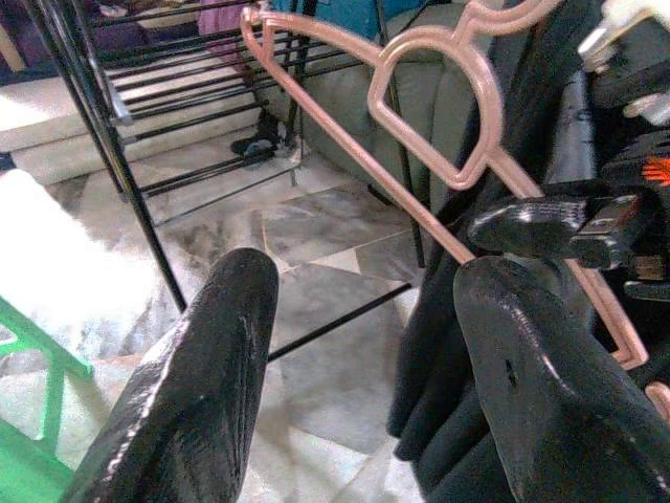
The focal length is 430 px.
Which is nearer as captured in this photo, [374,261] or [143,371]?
[143,371]

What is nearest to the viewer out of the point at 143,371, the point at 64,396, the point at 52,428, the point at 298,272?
the point at 143,371

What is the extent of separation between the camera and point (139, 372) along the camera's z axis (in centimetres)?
6.2

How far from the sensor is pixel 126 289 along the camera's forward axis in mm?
1085

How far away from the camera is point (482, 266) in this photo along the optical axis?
0.091 meters

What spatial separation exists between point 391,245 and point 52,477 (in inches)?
34.14

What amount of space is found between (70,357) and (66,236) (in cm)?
52.0

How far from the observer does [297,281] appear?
1075 millimetres

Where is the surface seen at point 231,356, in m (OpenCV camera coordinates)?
(-0.016, 0.016, 0.064)

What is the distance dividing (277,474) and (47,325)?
67.1cm

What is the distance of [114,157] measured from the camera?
0.693 meters

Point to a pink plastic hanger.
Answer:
(422, 154)

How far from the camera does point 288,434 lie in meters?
0.808

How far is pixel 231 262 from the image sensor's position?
3.49 inches

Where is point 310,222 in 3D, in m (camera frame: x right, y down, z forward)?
(-0.087, -0.082, 1.247)

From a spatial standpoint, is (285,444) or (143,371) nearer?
(143,371)

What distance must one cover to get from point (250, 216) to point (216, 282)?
121.7 cm

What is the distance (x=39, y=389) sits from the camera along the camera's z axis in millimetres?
884
